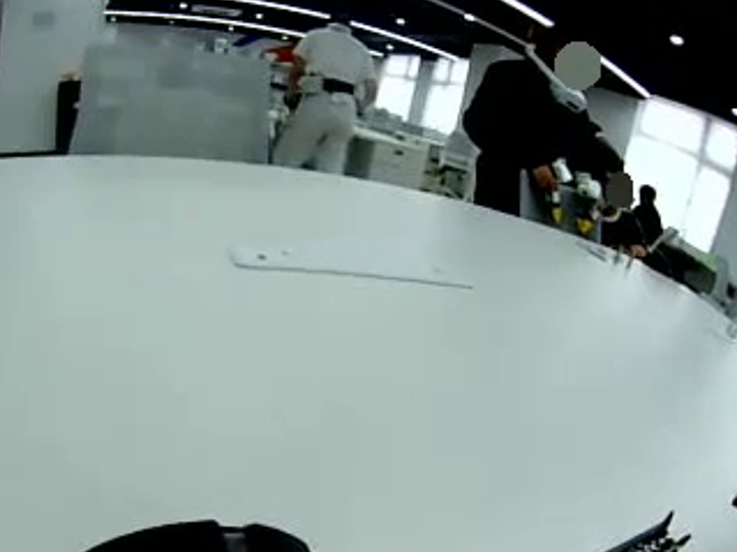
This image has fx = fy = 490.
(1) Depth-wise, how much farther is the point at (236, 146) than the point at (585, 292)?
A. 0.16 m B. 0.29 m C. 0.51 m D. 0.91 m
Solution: B
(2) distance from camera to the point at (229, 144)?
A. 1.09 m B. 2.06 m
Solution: A
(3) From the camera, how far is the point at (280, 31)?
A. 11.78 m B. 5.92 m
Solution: B
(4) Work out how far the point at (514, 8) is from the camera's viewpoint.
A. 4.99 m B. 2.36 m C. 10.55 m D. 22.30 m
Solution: A
